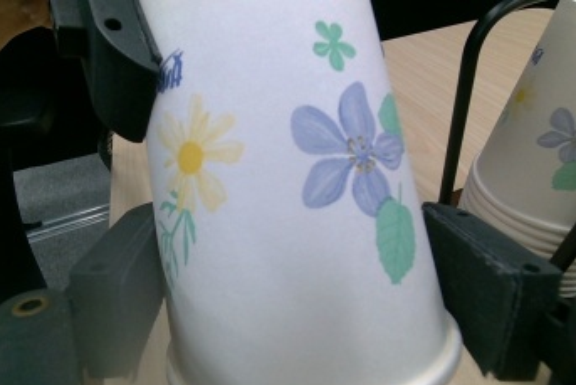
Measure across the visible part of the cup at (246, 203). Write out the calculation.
Actual size ≈ 5.0 cm
Edge pixels: (154, 213), (413, 187)
Size in pixels = sqrt((413 - 154)^2 + (213 - 187)^2) = 260 px
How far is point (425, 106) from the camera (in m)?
0.345
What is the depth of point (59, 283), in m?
1.137
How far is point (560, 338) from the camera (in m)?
0.061
